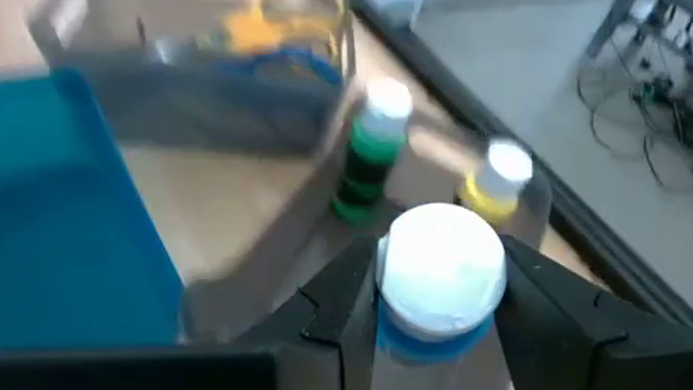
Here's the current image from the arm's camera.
camera-nearest of the blue-banded bottle at pixel (441, 277) and the yellow-banded bottle at pixel (497, 183): blue-banded bottle
far object point (653, 75) vs the green-banded bottle at pixel (369, 152): point (653, 75)
point (610, 31) distance to camera (cm): 237.2
point (434, 51) camera distance (cm): 214.1
deeper object, point (633, 145) vs point (174, 275): point (633, 145)
distance from camera to point (646, 125) (cm): 210.0
Euclidean distance the yellow-banded bottle at pixel (497, 183) to the blue-banded bottle at pixel (441, 277) (cm): 16.8
